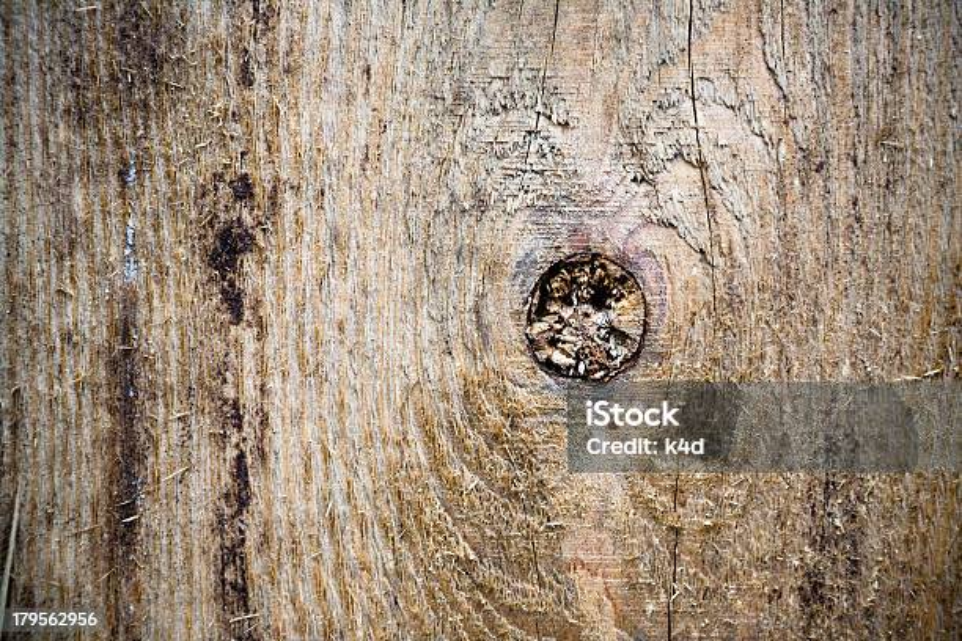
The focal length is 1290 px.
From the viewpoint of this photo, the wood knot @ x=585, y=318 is 0.226 m away.
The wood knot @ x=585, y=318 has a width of 0.020 m.
